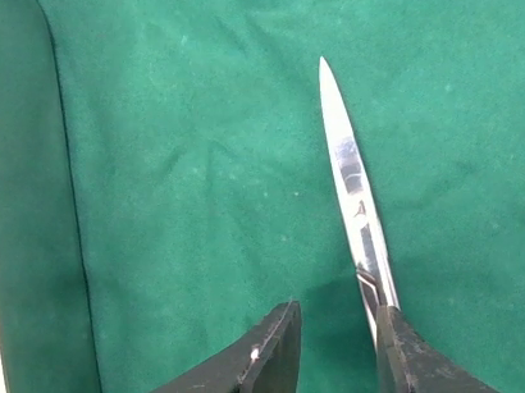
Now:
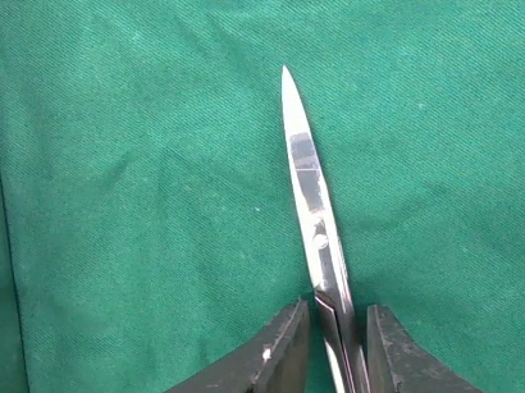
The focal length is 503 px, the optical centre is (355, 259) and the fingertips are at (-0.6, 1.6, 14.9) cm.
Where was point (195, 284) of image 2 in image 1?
[241, 266]
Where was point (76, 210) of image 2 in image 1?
[135, 201]
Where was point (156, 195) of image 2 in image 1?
[205, 184]
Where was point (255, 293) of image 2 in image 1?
[296, 273]
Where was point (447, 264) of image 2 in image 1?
[478, 240]
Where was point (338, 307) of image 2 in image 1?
[379, 284]
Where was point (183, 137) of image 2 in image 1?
[227, 129]
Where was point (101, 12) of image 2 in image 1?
[153, 20]
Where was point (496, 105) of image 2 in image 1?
[521, 83]
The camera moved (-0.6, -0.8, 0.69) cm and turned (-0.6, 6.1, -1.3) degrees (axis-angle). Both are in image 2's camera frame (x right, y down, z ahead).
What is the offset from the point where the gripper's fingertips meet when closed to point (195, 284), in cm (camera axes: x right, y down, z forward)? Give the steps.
Match in image 1: (241, 266)
Lens distortion: small
With the camera's turn undone = (241, 266) rotated by (0.6, -6.1, 1.3) degrees = (183, 258)
Shift in y = 258 − 284 = -26 px
Pixels from centre = 258 − 259 = -1 px
Depth = (focal length × move down − pixels from centre × move ahead) ÷ shift = (503 × (-0.8) − (-1) × 0.69) ÷ (-26) = (-402.4 − (-0.69)) ÷ (-26) = -401.71 ÷ (-26) = 15.5 cm
Right of the camera = (x − centre x) × depth ÷ focal length = (195 − 355) × 15.5 ÷ 503 = -4.9 cm
Down from the camera = (y − centre y) × depth ÷ focal length = (284 − 259) × 15.5 ÷ 503 = 0.8 cm
Offset = (right, down, depth) − fingertips = (-4.9, 0.8, 15.5) − (-0.6, 1.6, 14.9) = (-4.3, -0.8, 0.6) cm
Between the fingers? maybe
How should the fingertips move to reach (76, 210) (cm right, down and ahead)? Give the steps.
Match in image 1: (135, 201)
Lens distortion: small
With the camera's turn undone = (135, 201) rotated by (0.6, -6.1, 1.3) degrees = (69, 186)
Shift in y = 186 − 210 = -24 px
Pixels from centre = 186 − 259 = -73 px
Depth = (focal length × move down − pixels from centre × move ahead) ÷ shift = (503 × (-0.8) − (-73) × 0.69) ÷ (-24) = (-402.4 − (-50.37)) ÷ (-24) = -352.03 ÷ (-24) = 14.7 cm
Right of the camera = (x − centre x) × depth ÷ focal length = (76 − 355) × 14.7 ÷ 503 = -8.2 cm
Down from the camera = (y − centre y) × depth ÷ focal length = (210 − 259) × 14.7 ÷ 503 = -1.4 cm
Offset = (right, down, depth) − fingertips = (-8.2, -1.4, 14.7) − (-0.6, 1.6, 14.9) = (-7.6, -3.0, -0.2) cm
Between the fingers? no
